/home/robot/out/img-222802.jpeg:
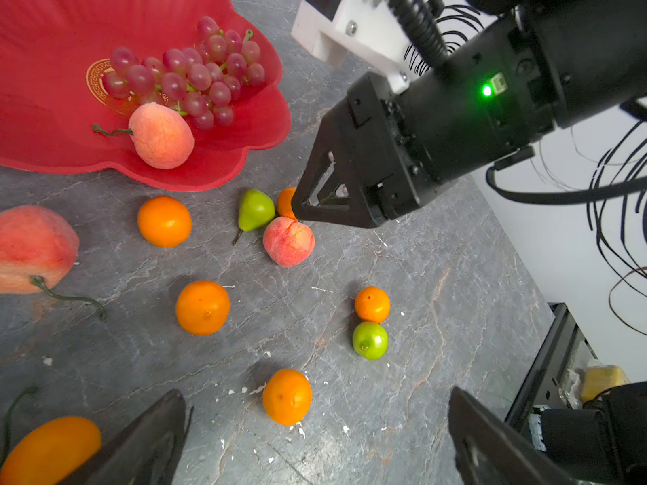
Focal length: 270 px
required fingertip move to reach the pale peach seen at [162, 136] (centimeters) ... left by 10.8, up by 6.7, forward by 14.4
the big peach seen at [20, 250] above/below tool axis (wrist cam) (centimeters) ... up by 2.9
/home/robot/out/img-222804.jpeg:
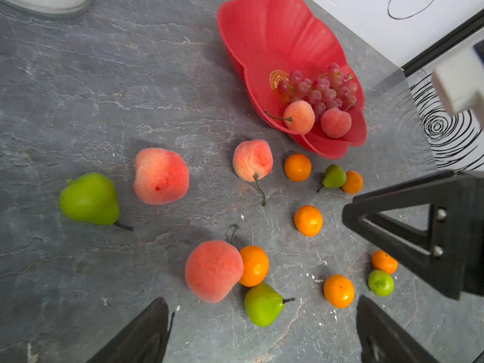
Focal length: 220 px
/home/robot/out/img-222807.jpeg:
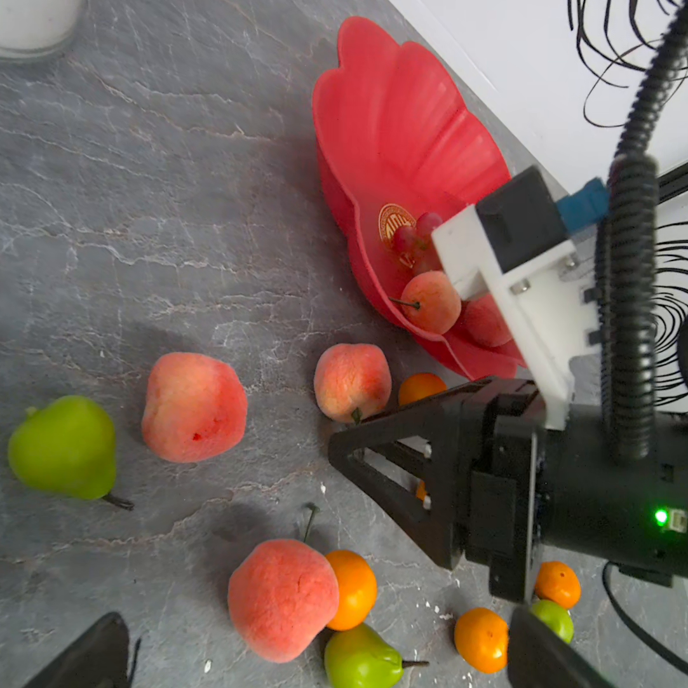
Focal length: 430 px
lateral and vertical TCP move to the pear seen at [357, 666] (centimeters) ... right by 1.8, down by 9.9
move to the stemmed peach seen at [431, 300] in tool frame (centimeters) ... right by 7.7, up by 0.8, forward by 21.8
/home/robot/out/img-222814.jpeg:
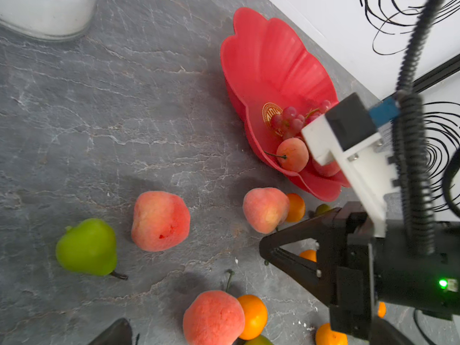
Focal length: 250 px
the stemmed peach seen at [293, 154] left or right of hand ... right
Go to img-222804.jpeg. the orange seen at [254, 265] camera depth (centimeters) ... 19.0
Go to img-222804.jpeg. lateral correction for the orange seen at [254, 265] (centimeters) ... left by 0.7
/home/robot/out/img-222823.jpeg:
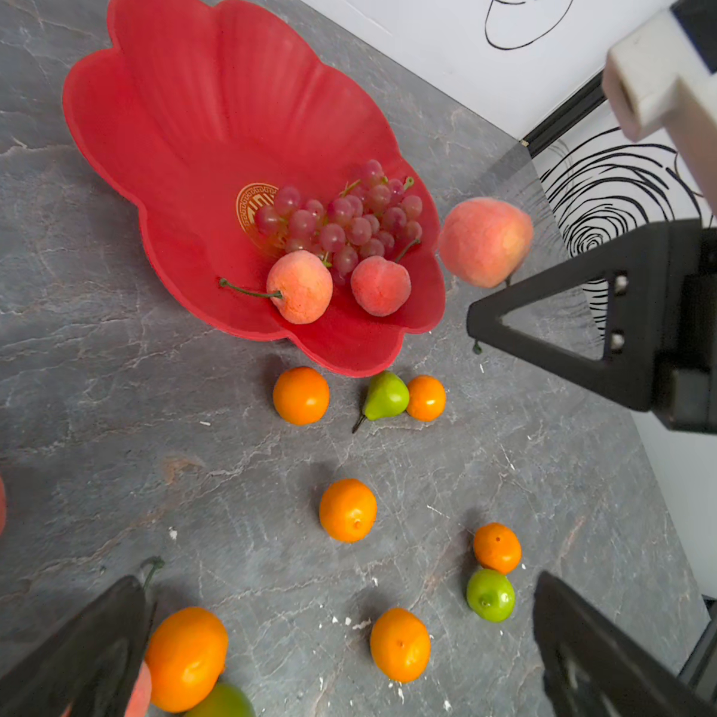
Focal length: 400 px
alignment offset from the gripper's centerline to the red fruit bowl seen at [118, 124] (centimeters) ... left by 11.1, up by 9.8
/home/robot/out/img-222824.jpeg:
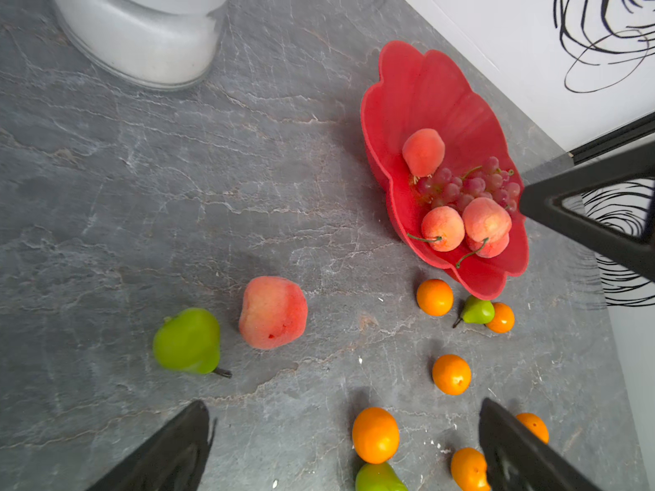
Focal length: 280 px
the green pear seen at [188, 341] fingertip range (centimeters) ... 9.0
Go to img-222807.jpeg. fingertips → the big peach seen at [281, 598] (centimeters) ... 7.1
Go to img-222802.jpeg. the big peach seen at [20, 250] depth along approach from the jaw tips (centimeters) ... 5.4
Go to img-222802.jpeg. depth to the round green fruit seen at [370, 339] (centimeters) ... 23.0
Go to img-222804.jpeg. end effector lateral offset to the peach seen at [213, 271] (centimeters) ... left by 3.4
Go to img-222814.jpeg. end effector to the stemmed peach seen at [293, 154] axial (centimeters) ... 22.8
